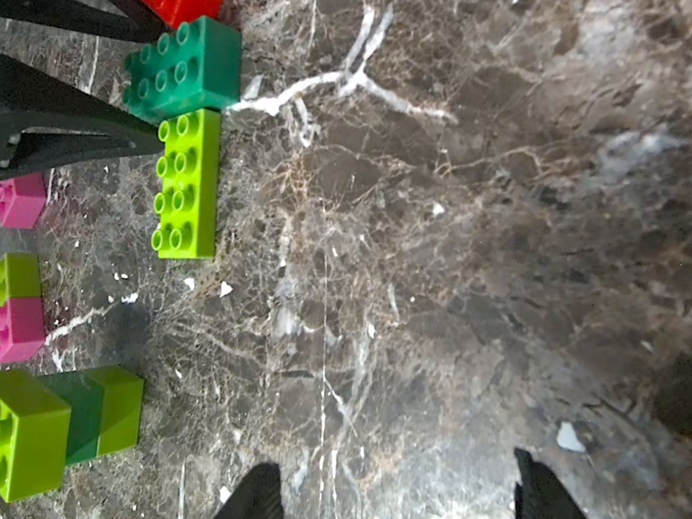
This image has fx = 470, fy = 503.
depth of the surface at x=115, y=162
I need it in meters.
~0.295 m

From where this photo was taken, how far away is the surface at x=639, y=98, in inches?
~4.2 in

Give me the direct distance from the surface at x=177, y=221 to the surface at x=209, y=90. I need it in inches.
~2.3 in

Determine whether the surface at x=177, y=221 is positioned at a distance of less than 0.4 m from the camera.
yes

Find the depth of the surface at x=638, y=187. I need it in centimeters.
~10.8 cm

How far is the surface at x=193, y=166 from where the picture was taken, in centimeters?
~22.0 cm

